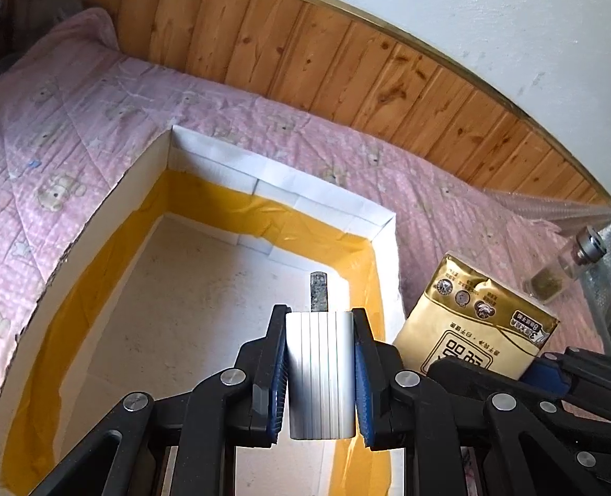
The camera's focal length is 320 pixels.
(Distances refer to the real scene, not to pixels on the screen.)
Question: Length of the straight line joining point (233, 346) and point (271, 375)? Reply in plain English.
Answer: It comes to 214 millimeters.

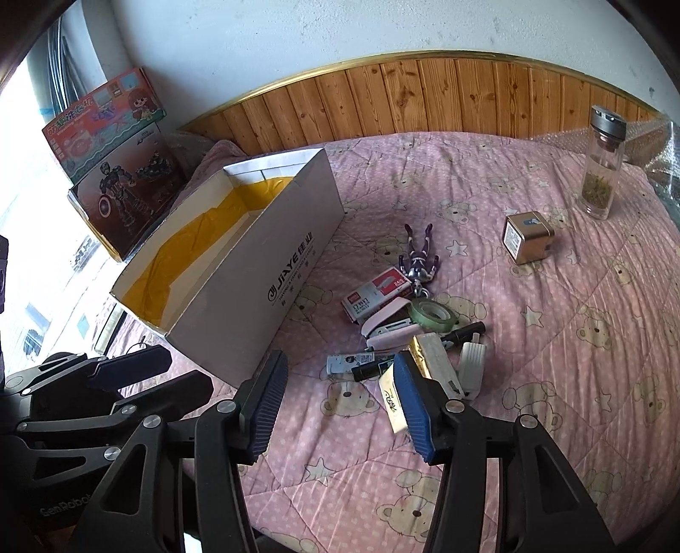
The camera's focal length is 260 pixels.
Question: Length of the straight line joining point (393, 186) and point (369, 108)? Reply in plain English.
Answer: It comes to 319 millimeters.

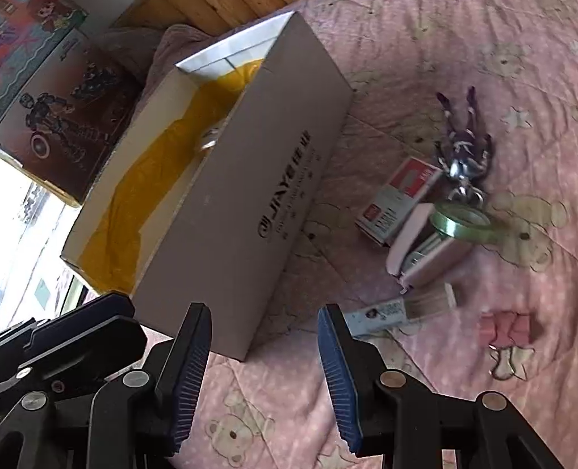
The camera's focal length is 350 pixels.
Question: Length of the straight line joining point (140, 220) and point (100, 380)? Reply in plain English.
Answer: It comes to 344 millimeters.

